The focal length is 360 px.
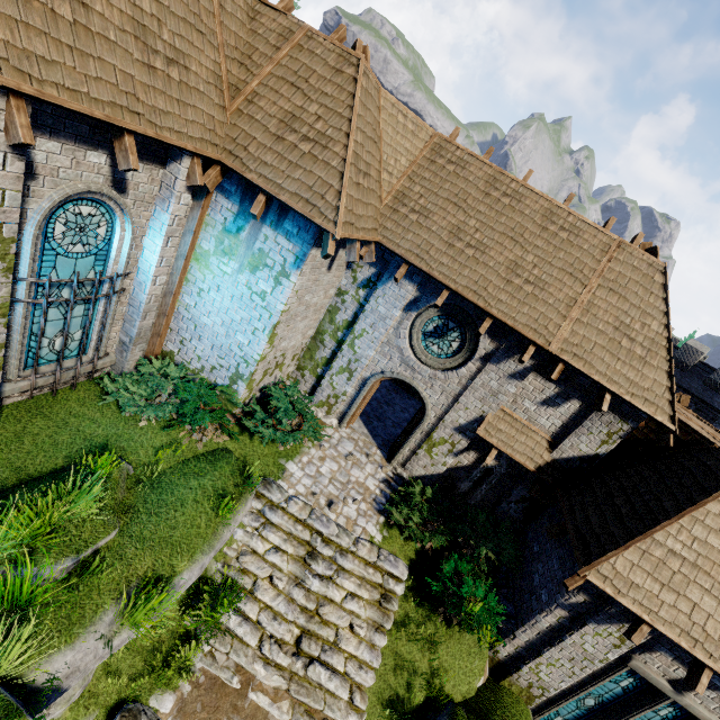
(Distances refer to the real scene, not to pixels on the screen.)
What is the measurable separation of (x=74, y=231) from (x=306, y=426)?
6.74 metres

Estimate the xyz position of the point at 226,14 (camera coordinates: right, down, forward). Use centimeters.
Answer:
(-277, -718, 747)

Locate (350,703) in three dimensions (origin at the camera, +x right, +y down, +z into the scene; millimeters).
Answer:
(-207, 7436, 7789)

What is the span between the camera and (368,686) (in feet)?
26.1

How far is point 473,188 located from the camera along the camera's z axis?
33.1 ft

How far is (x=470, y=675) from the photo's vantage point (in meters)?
8.90

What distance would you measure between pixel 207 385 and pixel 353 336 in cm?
441

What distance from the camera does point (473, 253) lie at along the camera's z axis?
9.70 m

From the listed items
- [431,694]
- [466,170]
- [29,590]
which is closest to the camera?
[29,590]

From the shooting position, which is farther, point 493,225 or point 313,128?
point 493,225

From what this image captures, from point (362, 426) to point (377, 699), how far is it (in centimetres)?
716

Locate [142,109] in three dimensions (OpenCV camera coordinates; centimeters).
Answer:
(-349, -401, 577)

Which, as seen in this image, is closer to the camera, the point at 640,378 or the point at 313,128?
the point at 313,128

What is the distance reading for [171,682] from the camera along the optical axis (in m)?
6.87

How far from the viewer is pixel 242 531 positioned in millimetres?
8641

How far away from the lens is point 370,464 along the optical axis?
11594 mm

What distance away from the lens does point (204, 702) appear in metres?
6.88

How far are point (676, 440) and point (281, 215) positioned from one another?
37.8 feet

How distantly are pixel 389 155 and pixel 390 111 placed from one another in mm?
1070

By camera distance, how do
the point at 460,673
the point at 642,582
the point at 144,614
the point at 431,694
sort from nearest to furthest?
1. the point at 144,614
2. the point at 642,582
3. the point at 431,694
4. the point at 460,673

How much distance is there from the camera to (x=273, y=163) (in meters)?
7.42

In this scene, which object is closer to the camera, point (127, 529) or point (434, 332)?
point (127, 529)

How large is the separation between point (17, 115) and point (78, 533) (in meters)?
6.08
